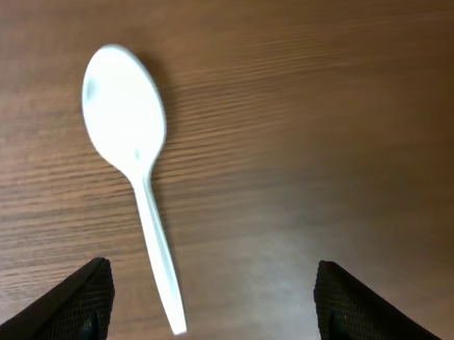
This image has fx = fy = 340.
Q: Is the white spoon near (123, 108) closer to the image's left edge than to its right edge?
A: yes
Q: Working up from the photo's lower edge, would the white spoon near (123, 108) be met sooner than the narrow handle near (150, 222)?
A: no
